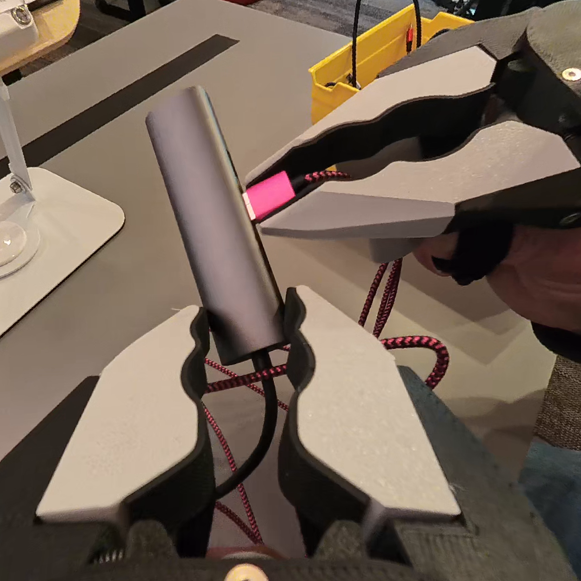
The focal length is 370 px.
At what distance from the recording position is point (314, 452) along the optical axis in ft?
0.23

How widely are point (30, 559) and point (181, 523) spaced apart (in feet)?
0.09

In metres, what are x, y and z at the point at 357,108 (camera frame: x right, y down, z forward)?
(0.023, -0.066, 0.151)

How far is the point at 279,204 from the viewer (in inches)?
5.60

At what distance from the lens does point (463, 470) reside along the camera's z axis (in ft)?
0.23

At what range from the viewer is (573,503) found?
0.32 metres

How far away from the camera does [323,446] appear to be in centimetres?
7.0

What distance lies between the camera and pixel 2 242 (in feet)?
1.14

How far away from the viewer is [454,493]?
0.07 m

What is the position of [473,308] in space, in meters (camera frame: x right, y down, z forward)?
(0.166, 0.020, 0.370)

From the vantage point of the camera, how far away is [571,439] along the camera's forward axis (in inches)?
40.84

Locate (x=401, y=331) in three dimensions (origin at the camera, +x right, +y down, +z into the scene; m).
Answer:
(0.095, 0.040, 0.347)

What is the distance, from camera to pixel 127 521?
5.6cm
